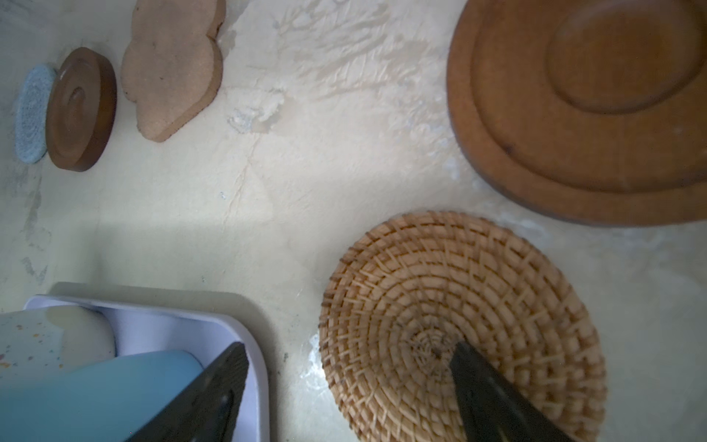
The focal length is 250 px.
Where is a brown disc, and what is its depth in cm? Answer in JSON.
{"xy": [82, 98], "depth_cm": 23.9}
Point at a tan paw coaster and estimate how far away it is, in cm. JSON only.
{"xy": [173, 62], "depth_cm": 18.3}
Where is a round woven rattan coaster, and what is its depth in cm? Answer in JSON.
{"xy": [440, 280], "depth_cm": 10.1}
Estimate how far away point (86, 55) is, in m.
0.230
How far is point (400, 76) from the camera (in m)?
0.119
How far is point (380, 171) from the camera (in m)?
0.121
